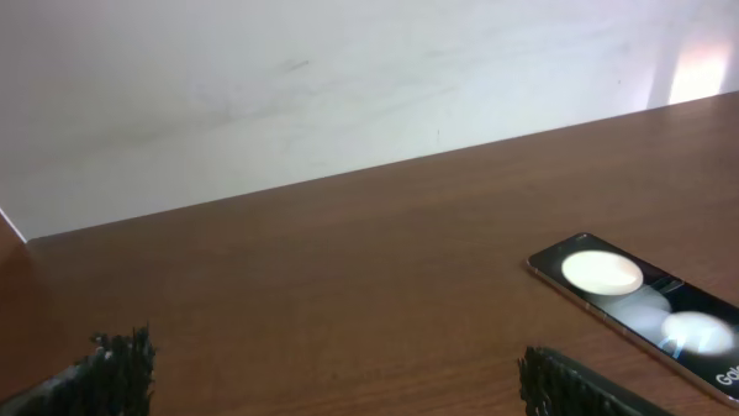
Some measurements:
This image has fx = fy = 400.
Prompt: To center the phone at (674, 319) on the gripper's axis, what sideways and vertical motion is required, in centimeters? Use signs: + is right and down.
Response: (22.9, 10.9)

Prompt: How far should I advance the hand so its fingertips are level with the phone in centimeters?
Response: 14.7

